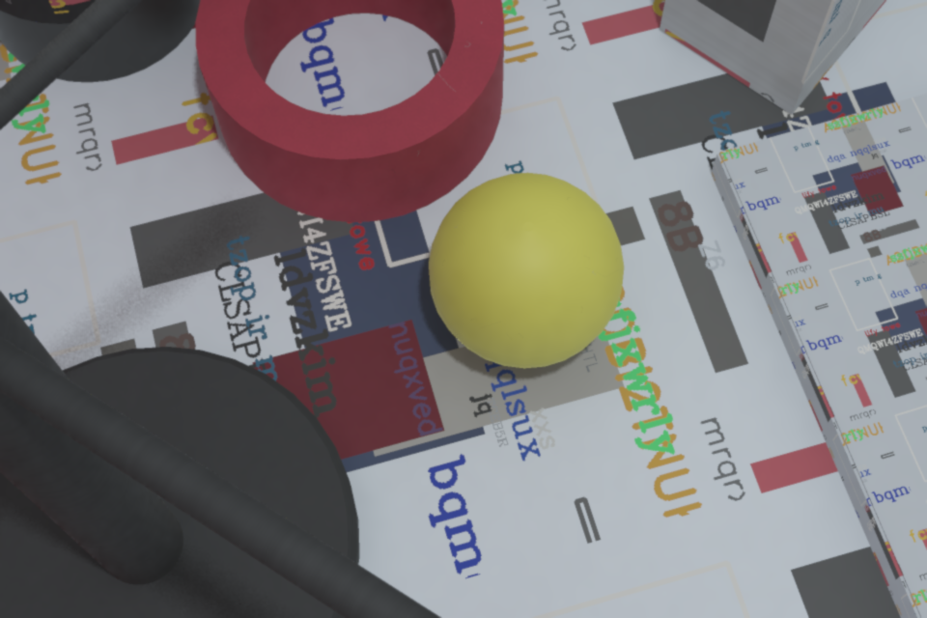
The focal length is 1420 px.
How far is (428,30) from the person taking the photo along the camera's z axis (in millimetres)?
562

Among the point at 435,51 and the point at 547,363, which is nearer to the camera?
the point at 547,363

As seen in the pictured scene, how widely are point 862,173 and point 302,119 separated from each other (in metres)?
0.204

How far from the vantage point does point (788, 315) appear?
1.638 ft

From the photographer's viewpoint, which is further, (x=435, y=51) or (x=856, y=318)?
(x=435, y=51)

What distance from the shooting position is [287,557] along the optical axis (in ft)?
0.863

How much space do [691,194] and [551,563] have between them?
151mm

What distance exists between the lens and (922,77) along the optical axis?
0.554 meters

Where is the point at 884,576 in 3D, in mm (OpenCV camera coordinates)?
(141, 90, 477)

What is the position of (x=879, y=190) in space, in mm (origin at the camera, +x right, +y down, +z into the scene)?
(151, -43, 517)

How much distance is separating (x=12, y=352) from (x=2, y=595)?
0.204 m

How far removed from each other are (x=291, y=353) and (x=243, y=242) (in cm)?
4.9

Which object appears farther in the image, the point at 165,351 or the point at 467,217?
the point at 165,351

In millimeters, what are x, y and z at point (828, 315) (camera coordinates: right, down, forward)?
(128, 2, 498)

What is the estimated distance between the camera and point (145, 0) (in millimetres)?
529

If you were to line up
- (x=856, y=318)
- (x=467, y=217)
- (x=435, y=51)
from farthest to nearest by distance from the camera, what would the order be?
1. (x=435, y=51)
2. (x=856, y=318)
3. (x=467, y=217)

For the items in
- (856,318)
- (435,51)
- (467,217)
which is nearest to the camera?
(467,217)

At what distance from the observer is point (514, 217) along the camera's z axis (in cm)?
45.9

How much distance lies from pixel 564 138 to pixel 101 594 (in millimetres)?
237

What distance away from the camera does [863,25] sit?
559 mm

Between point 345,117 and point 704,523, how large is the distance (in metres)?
0.187

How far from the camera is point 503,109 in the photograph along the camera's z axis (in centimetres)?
55.1

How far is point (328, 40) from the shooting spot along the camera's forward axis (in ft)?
1.854
